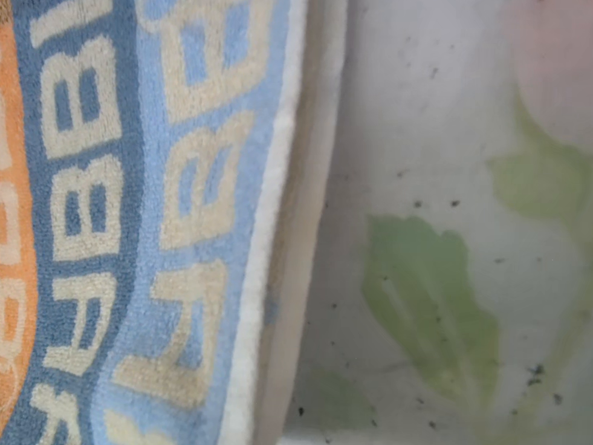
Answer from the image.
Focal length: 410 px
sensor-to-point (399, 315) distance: 11.8 cm
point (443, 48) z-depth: 11.6 cm
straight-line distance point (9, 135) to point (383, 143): 14.8 cm
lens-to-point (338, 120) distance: 12.3 cm
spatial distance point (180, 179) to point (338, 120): 4.9 cm
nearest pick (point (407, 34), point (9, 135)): point (407, 34)
